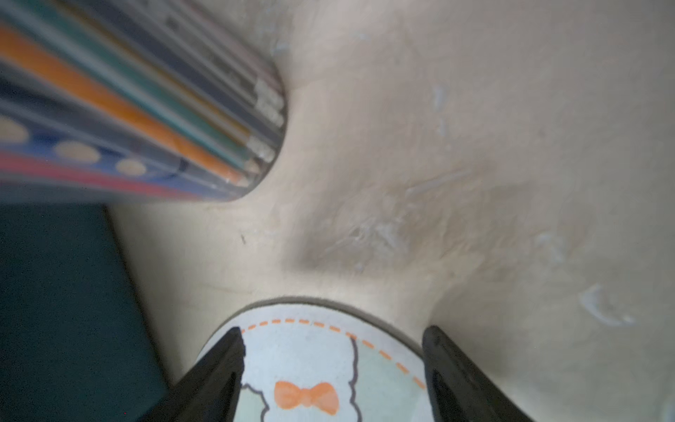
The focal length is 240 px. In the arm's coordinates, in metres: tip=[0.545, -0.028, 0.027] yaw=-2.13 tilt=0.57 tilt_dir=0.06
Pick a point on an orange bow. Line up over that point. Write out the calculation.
Orange bow: at (307, 397)
Spot straight below the gripper: (342, 333)
Error right in the picture ≈ -0.018 m
Error up in the picture ≈ -0.032 m
Picture right, in the arm's axes = (cos(yaw), sin(yaw)) = (cos(-2.13), sin(-2.13)) = (-0.531, -0.848)
Picture up, in the arm's axes = (-sin(yaw), cos(yaw)) = (0.848, -0.531)
Move = error right * picture right + error up * picture up = -0.018 * (-0.531, -0.848) + (-0.032) * (0.848, -0.531) = (-0.018, 0.032) m
Goal = tip + move = (0.545, -0.028) + (-0.018, 0.032) = (0.527, 0.004) m
Distance to move = sqrt((-0.018)^2 + 0.032^2) = 0.037 m
Already lined up (within 0.02 m)? 0.037 >= 0.02, so no
